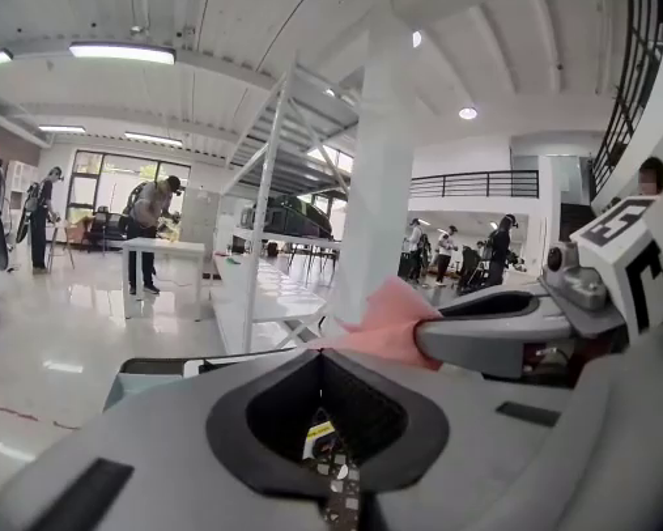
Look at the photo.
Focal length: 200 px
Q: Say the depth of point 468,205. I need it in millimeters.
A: approx. 4876 millimeters
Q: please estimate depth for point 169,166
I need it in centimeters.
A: approx. 346.0 centimeters
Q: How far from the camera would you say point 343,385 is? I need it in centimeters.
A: approx. 8.8 centimeters
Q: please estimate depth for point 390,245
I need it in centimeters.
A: approx. 96.5 centimeters
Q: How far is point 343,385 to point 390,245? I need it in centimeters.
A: approx. 93.7 centimeters
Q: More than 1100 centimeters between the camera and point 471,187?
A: no
